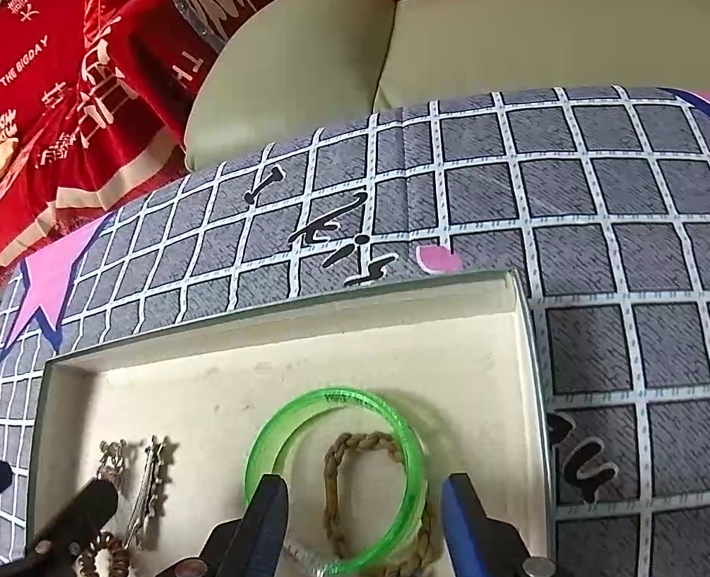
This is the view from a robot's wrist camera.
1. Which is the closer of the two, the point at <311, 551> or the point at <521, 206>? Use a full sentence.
Weighing the point at <311, 551> against the point at <521, 206> for camera distance, the nearer is the point at <311, 551>.
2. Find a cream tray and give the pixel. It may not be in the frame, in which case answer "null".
<303, 325>
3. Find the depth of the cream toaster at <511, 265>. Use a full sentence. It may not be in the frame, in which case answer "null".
null
